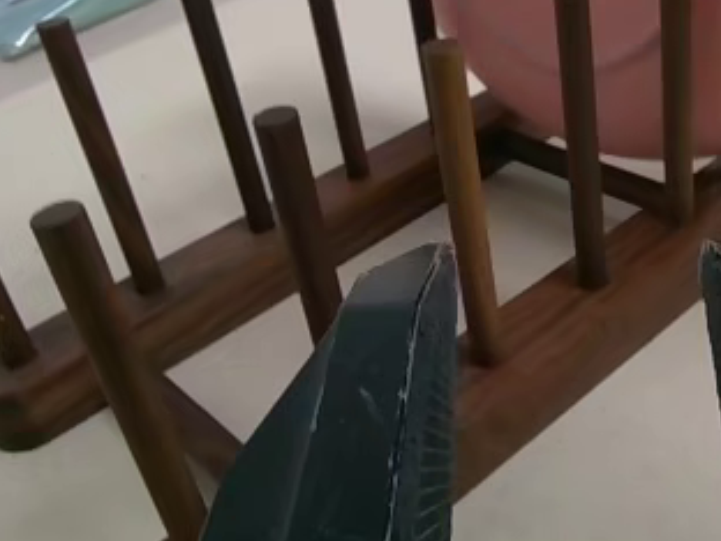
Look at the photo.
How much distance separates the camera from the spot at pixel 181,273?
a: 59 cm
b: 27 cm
b
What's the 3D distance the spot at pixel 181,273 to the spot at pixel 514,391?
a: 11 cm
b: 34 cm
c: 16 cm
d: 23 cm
a
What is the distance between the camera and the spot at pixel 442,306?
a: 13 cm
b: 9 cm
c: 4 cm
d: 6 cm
b
